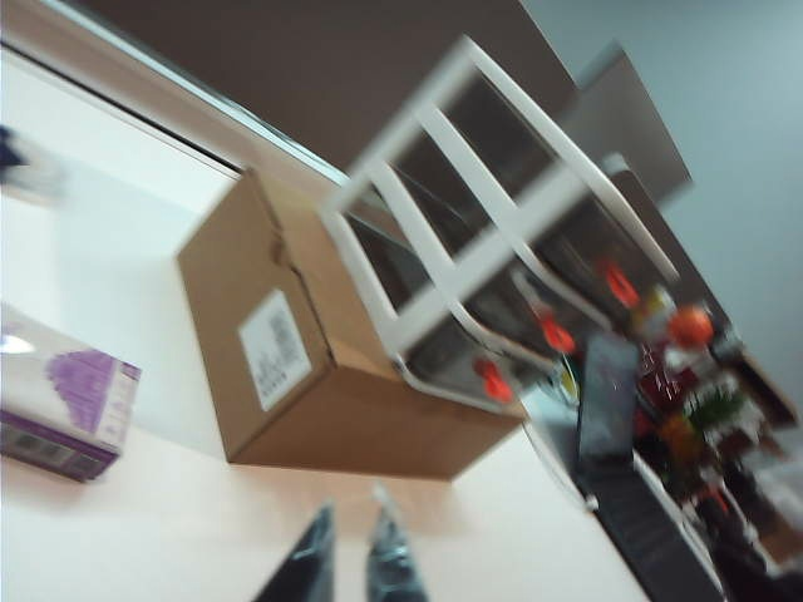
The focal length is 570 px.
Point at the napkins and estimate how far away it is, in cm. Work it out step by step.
Location: (63, 406)
Opposite edges: (30, 464), (74, 339)
Apparent size = sqrt((74 - 30)^2 + (464 - 339)^2) = 133 px
Real size ≈ 5.4 cm
Distance = focal length * real size / apparent size = 570 * 5.4 / 133 = 23.1 cm
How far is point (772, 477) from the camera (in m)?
1.442
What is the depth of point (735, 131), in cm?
186.6
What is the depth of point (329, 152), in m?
0.791
